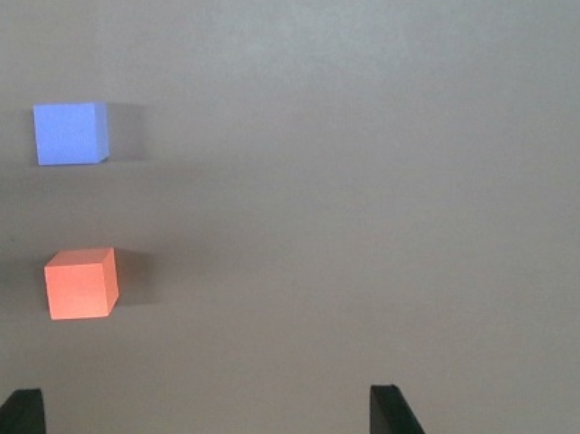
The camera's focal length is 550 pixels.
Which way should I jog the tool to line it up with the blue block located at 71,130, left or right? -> Left, I think.
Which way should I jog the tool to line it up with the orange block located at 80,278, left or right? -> Left, I think.
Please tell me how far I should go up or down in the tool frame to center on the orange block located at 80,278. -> It's 75 mm down.
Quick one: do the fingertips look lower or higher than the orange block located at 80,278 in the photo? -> In the photo, the fingertips appear lower than the orange block located at 80,278.
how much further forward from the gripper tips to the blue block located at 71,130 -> Around 397 mm forward.
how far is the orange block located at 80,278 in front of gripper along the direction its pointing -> About 411 mm, forward only.
